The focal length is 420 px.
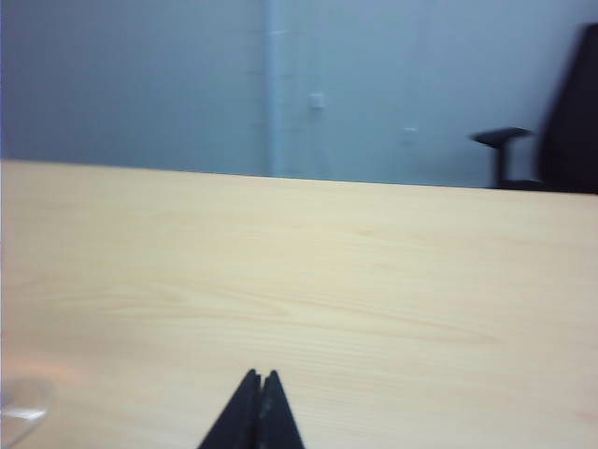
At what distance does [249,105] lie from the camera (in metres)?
1.903

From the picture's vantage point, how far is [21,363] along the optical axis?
0.362m

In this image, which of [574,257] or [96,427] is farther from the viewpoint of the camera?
[574,257]

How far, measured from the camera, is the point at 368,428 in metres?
0.293

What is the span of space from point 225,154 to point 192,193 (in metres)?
1.369

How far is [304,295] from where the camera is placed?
43.8cm

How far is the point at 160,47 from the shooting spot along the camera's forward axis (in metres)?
1.882

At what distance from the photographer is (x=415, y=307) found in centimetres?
41.4

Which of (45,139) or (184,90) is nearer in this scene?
(184,90)

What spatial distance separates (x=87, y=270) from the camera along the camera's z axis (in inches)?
19.50

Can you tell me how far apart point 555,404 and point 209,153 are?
75.37 inches

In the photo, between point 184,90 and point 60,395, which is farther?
point 184,90

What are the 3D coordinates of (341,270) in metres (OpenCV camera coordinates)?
(0.042, 0.053, 0.476)

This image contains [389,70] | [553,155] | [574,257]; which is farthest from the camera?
[389,70]

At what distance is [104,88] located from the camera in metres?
2.023

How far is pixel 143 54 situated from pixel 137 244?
1.650 m

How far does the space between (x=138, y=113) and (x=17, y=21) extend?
27.59 inches

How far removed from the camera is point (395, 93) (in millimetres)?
1729

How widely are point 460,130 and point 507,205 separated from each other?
1.205 m

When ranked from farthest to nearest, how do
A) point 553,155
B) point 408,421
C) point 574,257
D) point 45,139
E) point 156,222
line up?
point 45,139, point 553,155, point 156,222, point 574,257, point 408,421

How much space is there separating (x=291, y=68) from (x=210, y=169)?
634 mm

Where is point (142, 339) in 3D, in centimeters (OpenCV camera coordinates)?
(-14.6, 10.5, 38.6)

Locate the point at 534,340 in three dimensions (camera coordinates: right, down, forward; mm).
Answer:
(198, 100, 367)
